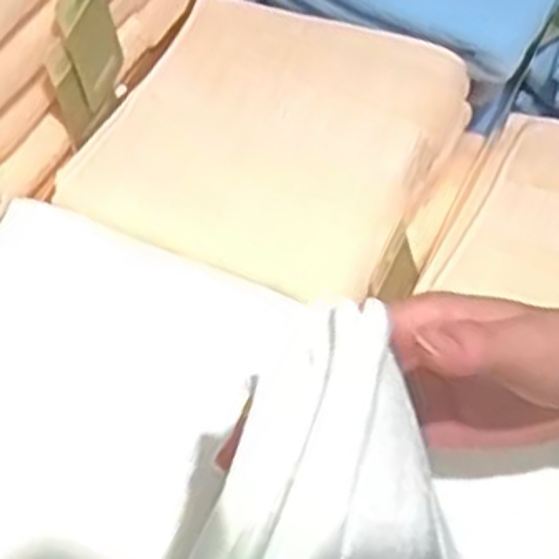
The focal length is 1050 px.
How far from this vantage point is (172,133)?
0.534 meters

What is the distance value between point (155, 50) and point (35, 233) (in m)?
0.148

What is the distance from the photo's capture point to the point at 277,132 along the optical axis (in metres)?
0.540

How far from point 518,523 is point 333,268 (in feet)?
0.464

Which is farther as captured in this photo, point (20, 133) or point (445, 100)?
point (445, 100)

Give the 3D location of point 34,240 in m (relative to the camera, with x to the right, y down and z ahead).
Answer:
(-0.118, -0.019, 0.503)

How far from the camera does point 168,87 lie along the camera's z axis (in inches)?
21.81

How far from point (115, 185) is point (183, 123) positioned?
0.050 metres

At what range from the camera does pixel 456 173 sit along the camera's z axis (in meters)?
0.645

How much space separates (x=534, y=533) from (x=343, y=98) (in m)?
0.239

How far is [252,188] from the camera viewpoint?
0.519 meters

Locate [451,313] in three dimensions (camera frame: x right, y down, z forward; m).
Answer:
(0.064, 0.012, 0.391)

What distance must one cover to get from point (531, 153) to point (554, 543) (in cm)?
24.0

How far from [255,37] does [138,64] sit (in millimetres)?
67

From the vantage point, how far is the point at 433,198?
24.77 inches

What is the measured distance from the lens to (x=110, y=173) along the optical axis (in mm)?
524

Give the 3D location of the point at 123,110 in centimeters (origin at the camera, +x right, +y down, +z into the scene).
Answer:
(-8.2, -8.9, 55.2)

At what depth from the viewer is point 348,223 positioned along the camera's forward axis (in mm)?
521

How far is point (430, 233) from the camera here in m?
0.620

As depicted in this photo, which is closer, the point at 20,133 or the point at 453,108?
the point at 20,133
